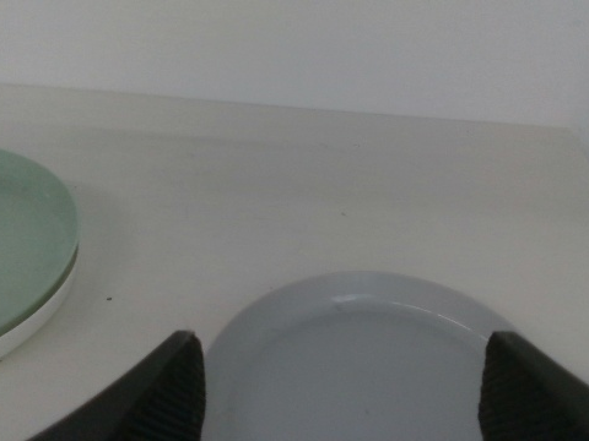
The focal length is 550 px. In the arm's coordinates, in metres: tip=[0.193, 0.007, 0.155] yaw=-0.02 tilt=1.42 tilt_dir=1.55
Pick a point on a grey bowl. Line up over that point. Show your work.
Grey bowl: pixel (354, 355)
Spot straight below the gripper: below the picture
Gap right in the picture ~ 0.014 m
Gap up in the picture ~ 0.147 m
Picture right, in the arm's axes = (cos(yaw), sin(yaw)) = (cos(-0.02), sin(-0.02)) = (1.000, -0.020)
Picture up, in the arm's axes = (-sin(yaw), cos(yaw)) = (0.020, 1.000)
Move = gap right * picture right + gap up * picture up = 0.014 * (1.000, -0.020) + 0.147 * (0.020, 1.000) = (0.017, 0.147) m
New position = tip + move = (0.193, 0.007) + (0.017, 0.147) = (0.210, 0.154) m
Length of the move = sqrt(0.017**2 + 0.147**2) = 0.148 m
Lined up before the move (within 0.02 m)? 0.148 >= 0.02, so no
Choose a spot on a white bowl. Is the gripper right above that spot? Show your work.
White bowl: pixel (28, 327)
Spot straight below the gripper: below the picture
Gap right in the picture ~ -0.169 m
Gap up in the picture ~ 0.156 m
Picture right, in the arm's axes = (cos(yaw), sin(yaw)) = (cos(-0.02), sin(-0.02)) = (1.000, -0.020)
Picture up, in the arm's axes = (-sin(yaw), cos(yaw)) = (0.020, 1.000)
Move = gap right * picture right + gap up * picture up = -0.169 * (1.000, -0.020) + 0.156 * (0.020, 1.000) = (-0.166, 0.159) m
New position = tip + move = (0.193, 0.007) + (-0.166, 0.159) = (0.027, 0.166) m
Length of the move = sqrt((-0.166)**2 + 0.159**2) = 0.230 m
Lined up (within 0.02 m)? 0.230 >= 0.02, so no
